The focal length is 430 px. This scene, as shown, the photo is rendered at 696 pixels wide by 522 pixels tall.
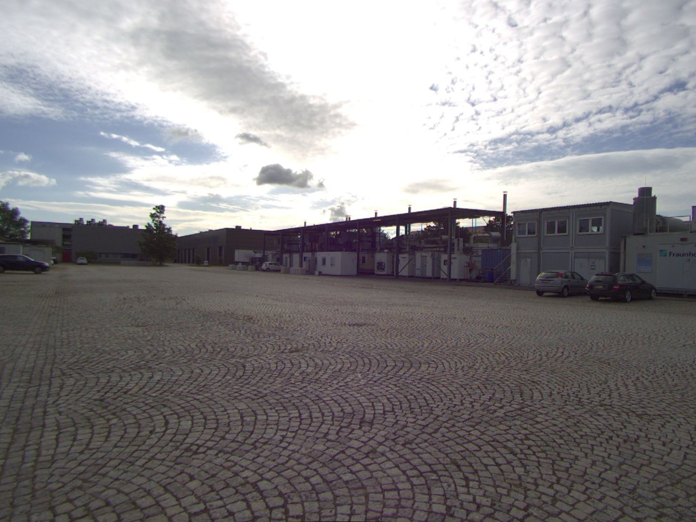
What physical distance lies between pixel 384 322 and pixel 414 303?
16.7 feet

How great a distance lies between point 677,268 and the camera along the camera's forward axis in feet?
83.7

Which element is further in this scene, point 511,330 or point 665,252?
point 665,252

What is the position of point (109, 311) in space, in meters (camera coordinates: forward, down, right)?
(11.20, 1.27, -6.26)

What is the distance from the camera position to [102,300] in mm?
14231

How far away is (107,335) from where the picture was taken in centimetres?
757

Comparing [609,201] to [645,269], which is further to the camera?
[609,201]

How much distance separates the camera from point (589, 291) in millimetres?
22347

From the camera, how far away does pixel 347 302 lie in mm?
15142

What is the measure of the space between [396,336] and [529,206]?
29.3 m

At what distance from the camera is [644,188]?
2765cm

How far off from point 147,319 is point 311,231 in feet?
199

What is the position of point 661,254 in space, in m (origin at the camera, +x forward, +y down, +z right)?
(26.18, -0.37, 19.04)

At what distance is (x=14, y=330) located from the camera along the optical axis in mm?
8310

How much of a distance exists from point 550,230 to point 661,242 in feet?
23.7

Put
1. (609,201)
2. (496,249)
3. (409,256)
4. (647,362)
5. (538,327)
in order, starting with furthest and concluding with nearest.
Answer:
(409,256), (496,249), (609,201), (538,327), (647,362)

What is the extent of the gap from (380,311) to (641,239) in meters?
23.3

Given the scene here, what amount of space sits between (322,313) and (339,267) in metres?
41.7

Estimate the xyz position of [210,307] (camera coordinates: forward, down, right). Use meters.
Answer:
(12.34, 1.29, -3.97)

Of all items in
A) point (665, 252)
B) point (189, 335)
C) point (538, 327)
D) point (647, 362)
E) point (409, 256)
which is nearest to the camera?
point (647, 362)

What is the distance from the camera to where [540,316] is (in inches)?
456

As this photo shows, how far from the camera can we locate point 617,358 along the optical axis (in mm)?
6830

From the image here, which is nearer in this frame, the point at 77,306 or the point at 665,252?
the point at 77,306
